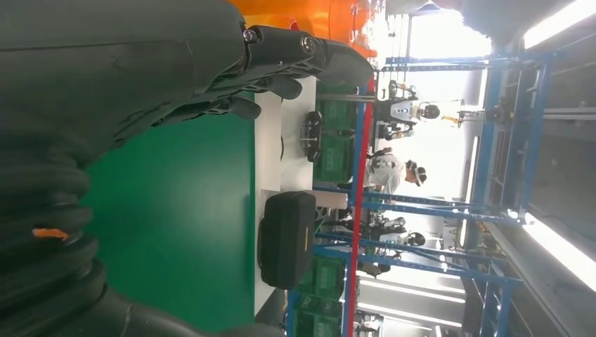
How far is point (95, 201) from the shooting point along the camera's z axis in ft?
1.15

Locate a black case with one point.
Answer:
[287, 239]
